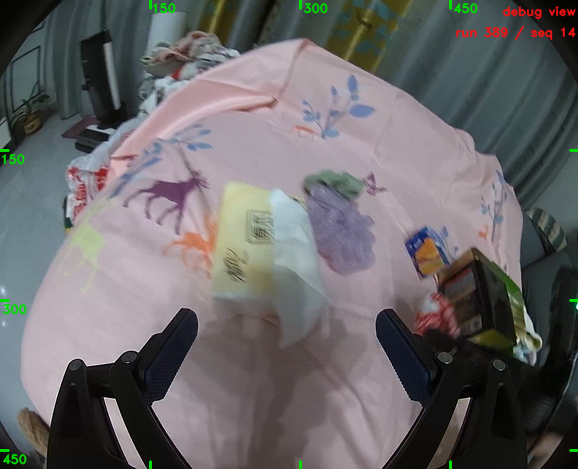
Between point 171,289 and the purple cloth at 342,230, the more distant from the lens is the purple cloth at 342,230.
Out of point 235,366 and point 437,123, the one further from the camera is point 437,123.
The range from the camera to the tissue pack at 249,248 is 6.8 in.
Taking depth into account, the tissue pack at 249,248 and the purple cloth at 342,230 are 4.9 in apart.
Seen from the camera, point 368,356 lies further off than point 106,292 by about 2.1 in.
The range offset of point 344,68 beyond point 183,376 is 10.2 in.
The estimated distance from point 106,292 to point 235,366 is 5.3 in.
